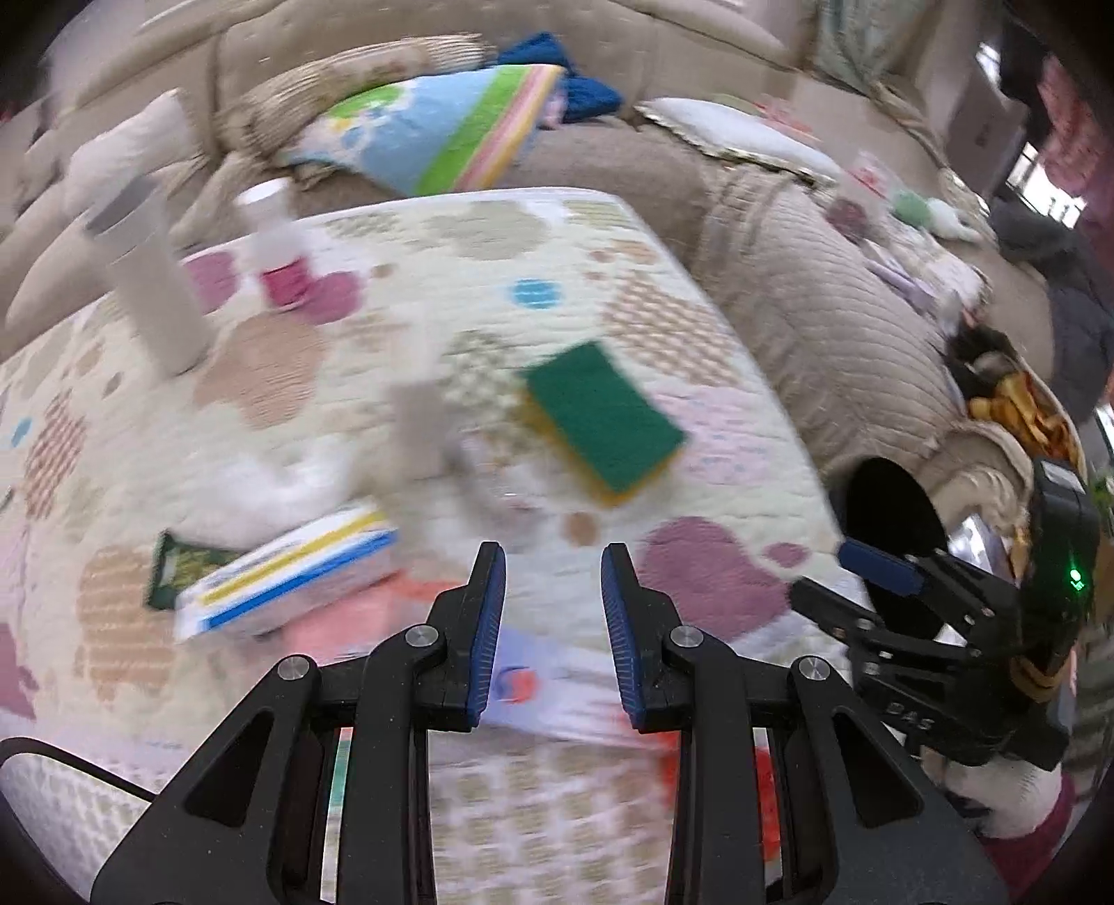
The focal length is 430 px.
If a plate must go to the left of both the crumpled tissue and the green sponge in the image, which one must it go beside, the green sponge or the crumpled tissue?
the crumpled tissue
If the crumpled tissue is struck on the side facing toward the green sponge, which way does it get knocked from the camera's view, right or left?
left
